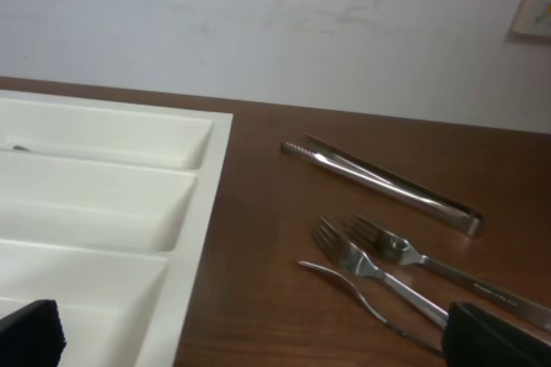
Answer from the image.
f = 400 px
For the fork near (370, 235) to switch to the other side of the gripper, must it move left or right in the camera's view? left
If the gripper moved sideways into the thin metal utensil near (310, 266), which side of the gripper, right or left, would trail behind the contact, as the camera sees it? left
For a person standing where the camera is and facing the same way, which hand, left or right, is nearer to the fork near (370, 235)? right
